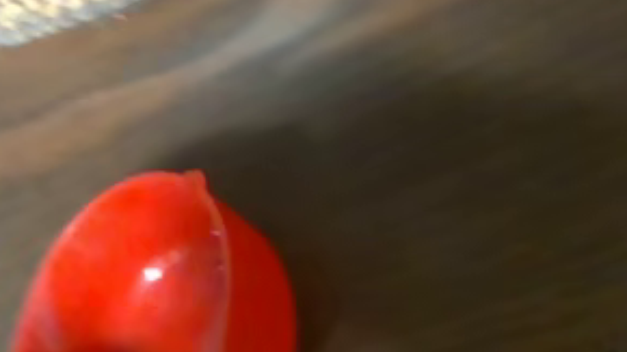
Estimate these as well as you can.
**Question:** Estimate the distance from the camera to the spot at x=258, y=229. Measure in inches.
**Answer:** 6.6 inches.

**Question:** Estimate the distance from the camera to the spot at x=262, y=268. Measure in inches.
**Answer:** 5.8 inches.

**Question:** Estimate the distance from the camera to the spot at x=63, y=305. Measure in inches.
**Answer:** 6.1 inches.

**Question:** Estimate the distance from the camera to the spot at x=59, y=176. Measure in inches.
**Answer:** 7.3 inches.

**Question:** Estimate the distance from the camera to the spot at x=489, y=122. Measure in inches.
**Answer:** 6.3 inches.

